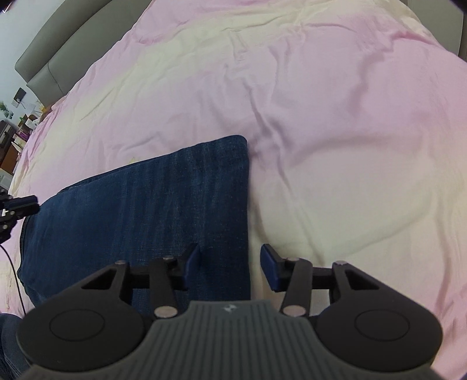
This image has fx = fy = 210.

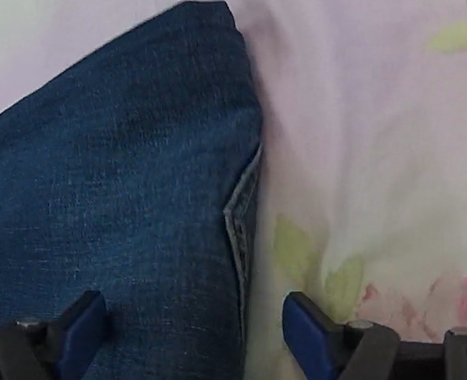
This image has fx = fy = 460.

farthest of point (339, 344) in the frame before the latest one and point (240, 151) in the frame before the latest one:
Point (240, 151) in the frame before the latest one
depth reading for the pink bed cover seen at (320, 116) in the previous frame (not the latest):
19.8 cm
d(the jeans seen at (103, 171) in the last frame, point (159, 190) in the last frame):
3.6 cm
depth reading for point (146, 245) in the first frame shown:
19.9 cm
